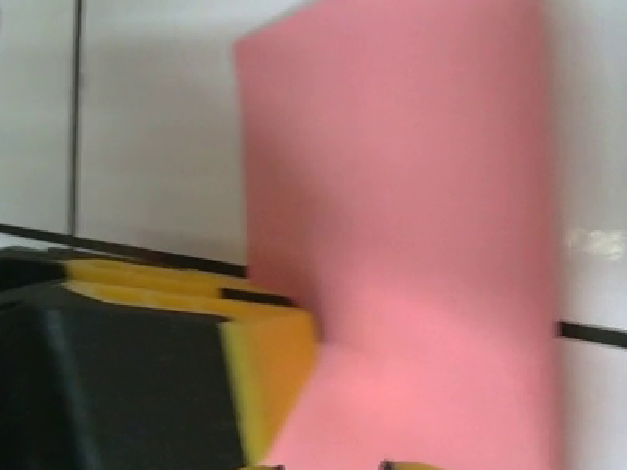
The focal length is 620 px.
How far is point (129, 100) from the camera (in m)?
0.20
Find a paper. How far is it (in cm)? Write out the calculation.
Position in the image: (395, 98)
Opposite edges: (300, 302), (556, 286)
Span in the image = √((556 − 300)² + (302 − 286)²) = 256 px
True span ≈ 6.8 cm
Distance from the camera = focal length × true span / span in the image = 620 × 6.8 / 256 = 16.5 cm
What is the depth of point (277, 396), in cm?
14.5
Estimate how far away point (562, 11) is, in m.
0.14
